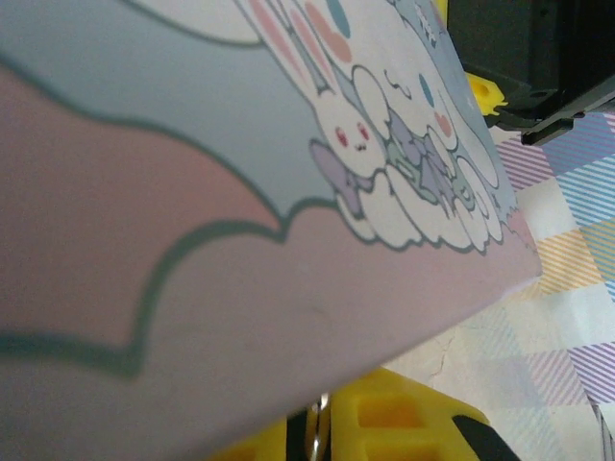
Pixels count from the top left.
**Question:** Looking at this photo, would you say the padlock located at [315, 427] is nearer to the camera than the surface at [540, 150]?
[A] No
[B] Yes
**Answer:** B

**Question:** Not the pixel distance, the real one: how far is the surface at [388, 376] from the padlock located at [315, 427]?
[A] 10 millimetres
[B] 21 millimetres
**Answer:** B

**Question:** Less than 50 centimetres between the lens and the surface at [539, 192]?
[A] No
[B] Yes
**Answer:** A

